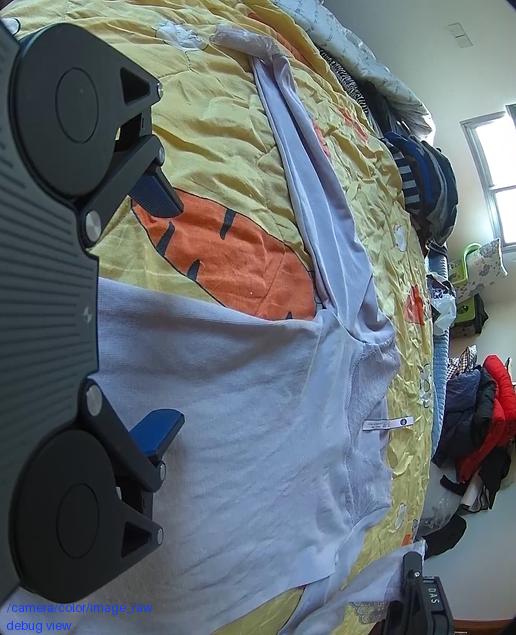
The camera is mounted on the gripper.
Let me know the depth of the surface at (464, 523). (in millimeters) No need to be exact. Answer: Roughly 1144 millimetres.
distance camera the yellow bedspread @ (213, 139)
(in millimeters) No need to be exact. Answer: Roughly 223 millimetres.
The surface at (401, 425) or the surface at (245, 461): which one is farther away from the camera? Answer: The surface at (401, 425).
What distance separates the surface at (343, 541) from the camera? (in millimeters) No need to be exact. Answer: Roughly 272 millimetres.
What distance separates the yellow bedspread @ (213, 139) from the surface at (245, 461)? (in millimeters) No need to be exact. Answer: Roughly 260 millimetres.
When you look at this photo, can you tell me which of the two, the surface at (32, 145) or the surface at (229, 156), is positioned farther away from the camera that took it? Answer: The surface at (229, 156).
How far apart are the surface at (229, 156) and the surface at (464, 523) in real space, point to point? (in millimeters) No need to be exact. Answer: Roughly 2198 millimetres.
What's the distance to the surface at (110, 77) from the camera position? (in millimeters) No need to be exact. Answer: Roughly 49 millimetres.
